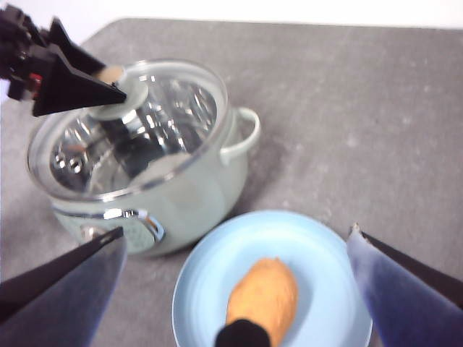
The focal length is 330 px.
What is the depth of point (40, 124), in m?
0.409
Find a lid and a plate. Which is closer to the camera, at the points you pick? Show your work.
Lid: pixel (108, 152), depth ≈ 47.1 cm
Plate: pixel (333, 318), depth ≈ 5.4 cm
Comparison: 5.4 < 47.1
Answer: plate
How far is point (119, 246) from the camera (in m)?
0.100
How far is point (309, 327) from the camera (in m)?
0.060
